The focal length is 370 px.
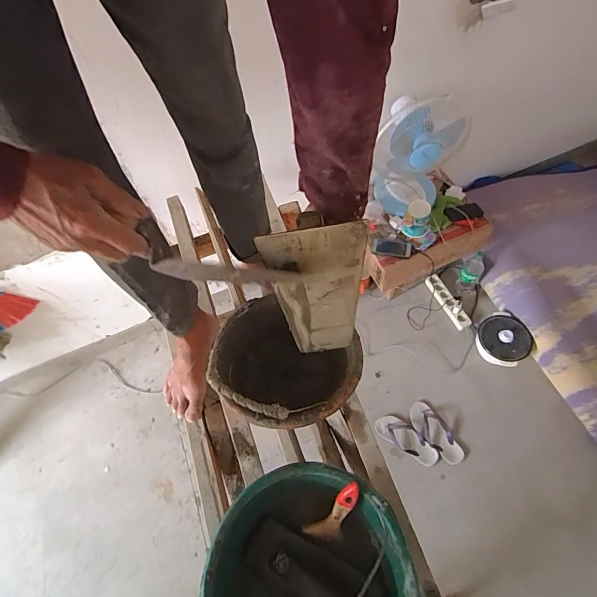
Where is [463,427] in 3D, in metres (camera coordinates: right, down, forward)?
(0.659, 0.514, 1.484)

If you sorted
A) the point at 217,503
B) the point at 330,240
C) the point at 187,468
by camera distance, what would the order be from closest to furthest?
the point at 330,240
the point at 217,503
the point at 187,468

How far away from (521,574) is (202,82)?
5.363 ft

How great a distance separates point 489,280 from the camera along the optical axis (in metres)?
1.652

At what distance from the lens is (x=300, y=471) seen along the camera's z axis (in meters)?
0.532

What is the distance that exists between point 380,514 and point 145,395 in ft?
4.620

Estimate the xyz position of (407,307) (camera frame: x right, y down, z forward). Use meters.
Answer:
(0.499, 0.043, 1.709)

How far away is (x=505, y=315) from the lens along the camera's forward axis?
1570 mm

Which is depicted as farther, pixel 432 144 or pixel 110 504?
pixel 110 504

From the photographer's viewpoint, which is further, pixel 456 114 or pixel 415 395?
pixel 415 395

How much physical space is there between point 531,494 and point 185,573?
4.138 feet

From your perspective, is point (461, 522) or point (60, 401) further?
point (60, 401)

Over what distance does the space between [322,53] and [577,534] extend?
1.665m

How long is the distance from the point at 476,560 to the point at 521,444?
445 mm

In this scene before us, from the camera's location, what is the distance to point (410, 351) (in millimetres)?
1650

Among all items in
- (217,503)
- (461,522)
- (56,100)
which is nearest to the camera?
(56,100)

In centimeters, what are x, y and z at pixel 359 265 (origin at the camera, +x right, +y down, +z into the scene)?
(6.9, -3.8, 42.2)

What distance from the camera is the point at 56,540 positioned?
4.444 feet

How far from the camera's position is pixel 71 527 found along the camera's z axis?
1372 mm

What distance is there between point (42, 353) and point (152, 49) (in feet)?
5.036

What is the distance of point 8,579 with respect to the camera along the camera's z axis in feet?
4.276

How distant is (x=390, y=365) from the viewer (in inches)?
64.25

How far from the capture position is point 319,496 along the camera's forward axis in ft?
1.857
